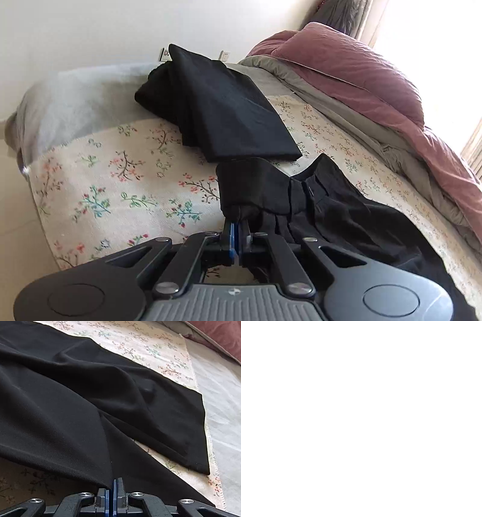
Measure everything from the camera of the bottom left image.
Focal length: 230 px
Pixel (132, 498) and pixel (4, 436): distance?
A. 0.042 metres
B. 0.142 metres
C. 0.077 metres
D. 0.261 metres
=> B
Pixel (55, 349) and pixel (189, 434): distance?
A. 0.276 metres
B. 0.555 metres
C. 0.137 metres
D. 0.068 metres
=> A
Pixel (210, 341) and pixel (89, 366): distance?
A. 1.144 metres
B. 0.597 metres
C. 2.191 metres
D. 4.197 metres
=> B
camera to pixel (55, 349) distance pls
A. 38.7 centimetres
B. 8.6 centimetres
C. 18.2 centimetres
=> A
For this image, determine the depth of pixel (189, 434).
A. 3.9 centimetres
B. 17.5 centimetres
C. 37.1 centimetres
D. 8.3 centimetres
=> C
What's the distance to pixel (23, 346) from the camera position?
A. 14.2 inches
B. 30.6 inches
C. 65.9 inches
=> A
